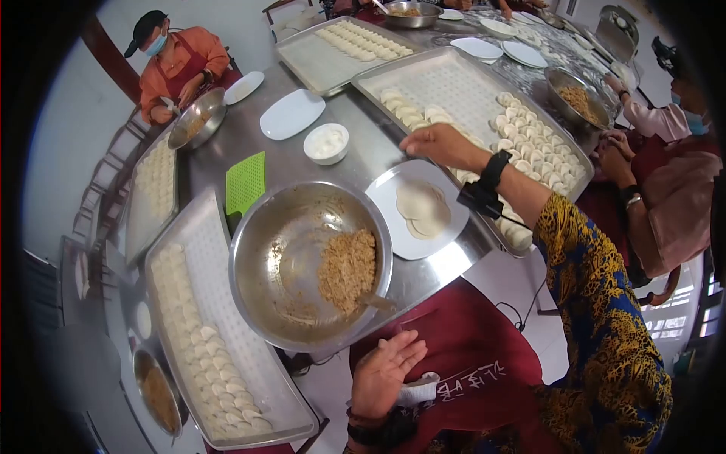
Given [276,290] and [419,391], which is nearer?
[419,391]

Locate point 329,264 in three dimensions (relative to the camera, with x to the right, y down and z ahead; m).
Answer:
(-0.075, 0.058, 0.375)

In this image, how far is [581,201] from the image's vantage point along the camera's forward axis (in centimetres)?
54.4

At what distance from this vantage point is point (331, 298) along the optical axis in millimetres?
394

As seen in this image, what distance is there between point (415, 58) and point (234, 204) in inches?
26.10

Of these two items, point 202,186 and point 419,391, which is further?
point 202,186

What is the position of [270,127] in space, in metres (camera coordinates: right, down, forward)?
(-0.280, -0.271, 0.535)

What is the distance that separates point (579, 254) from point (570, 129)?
59.0 centimetres

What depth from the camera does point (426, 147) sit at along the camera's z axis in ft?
1.121

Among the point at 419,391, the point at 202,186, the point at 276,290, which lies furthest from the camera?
the point at 202,186

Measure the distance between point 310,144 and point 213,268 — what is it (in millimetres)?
361

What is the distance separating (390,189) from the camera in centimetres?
44.0

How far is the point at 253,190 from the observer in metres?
0.496

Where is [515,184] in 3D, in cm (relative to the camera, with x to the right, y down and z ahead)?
(18.1, -5.8, 25.8)

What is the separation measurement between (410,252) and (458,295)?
0.613ft

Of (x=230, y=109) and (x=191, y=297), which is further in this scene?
(x=230, y=109)

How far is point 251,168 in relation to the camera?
0.522m

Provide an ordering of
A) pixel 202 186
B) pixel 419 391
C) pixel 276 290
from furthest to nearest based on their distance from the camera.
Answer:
1. pixel 202 186
2. pixel 276 290
3. pixel 419 391

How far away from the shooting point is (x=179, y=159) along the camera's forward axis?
62.9 centimetres

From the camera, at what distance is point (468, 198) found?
31.1 centimetres

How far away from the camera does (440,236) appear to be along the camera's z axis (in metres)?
0.401

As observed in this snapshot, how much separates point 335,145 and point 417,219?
8.88 inches

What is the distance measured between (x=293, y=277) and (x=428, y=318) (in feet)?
0.953
